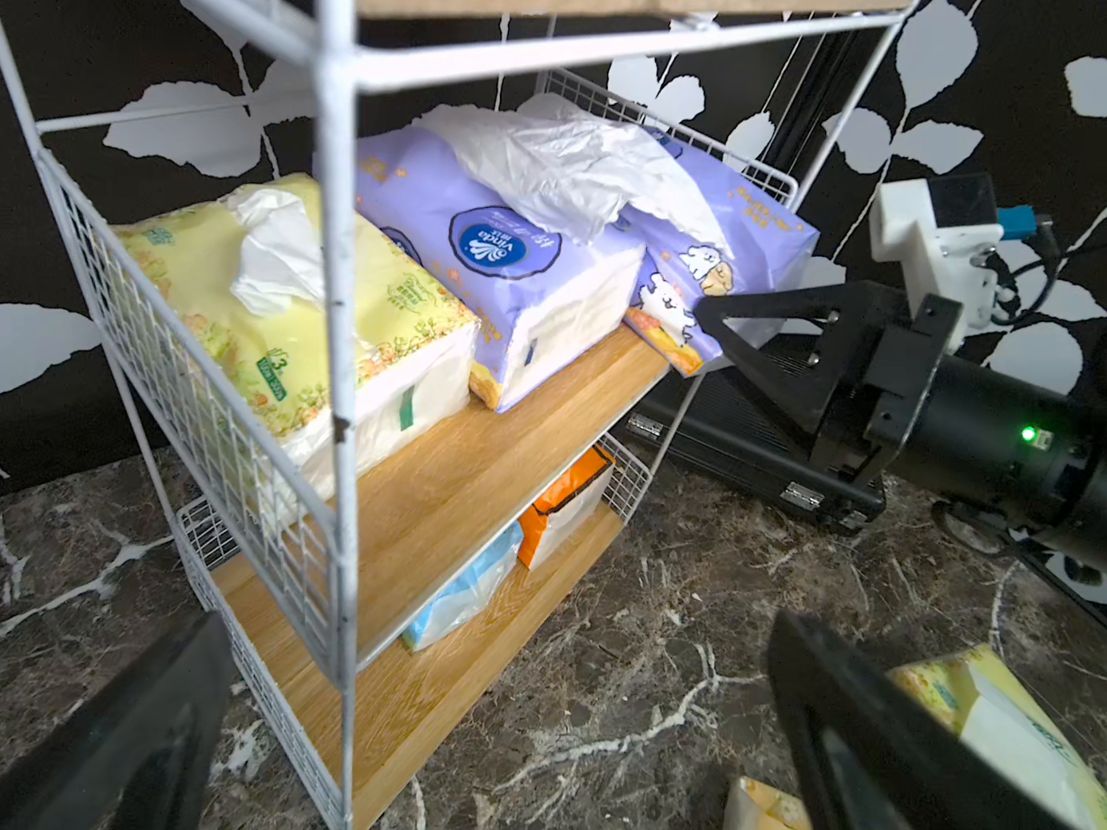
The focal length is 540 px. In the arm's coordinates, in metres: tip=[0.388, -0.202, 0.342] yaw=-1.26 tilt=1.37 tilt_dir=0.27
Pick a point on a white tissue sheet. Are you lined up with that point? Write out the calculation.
White tissue sheet: at (567, 166)
Spot straight below the gripper: below the picture
Offset right in the picture ≈ 0.023 m
Offset up in the picture ≈ 0.174 m
Picture right, in the arm's axes = (cos(yaw), sin(yaw)) = (cos(-1.26), sin(-1.26)) = (0.306, -0.952)
Picture up, in the arm's axes = (-sin(yaw), cos(yaw)) = (0.952, 0.306)
Move = offset right × picture right + offset up × picture up = 0.023 × (0.306, -0.952) + 0.174 × (0.952, 0.306) = (0.173, 0.031) m
Target = tip + move = (0.388, -0.202) + (0.173, 0.031) = (0.561, -0.171) m
Distance to move = √(0.173² + 0.031²) = 0.176 m
Lined up (within 0.02 m)? 0.176 ≥ 0.02, so no
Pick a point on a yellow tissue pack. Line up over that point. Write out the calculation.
Yellow tissue pack: at (418, 326)
Spot straight below the gripper: below the picture
Offset right in the picture ≈ -0.027 m
Offset up in the picture ≈ 0.112 m
Picture right, in the arm's axes = (cos(yaw), sin(yaw)) = (cos(-1.26), sin(-1.26)) = (0.306, -0.952)
Picture up, in the arm's axes = (-sin(yaw), cos(yaw)) = (0.952, 0.306)
Move = offset right × picture right + offset up × picture up = -0.027 × (0.306, -0.952) + 0.112 × (0.952, 0.306) = (0.098, 0.060) m
Target = tip + move = (0.388, -0.202) + (0.098, 0.060) = (0.486, -0.142) m
Distance to move = √(0.098² + 0.060²) = 0.115 m
Lined up already (within 0.02 m)? 0.115 ≥ 0.02, so no
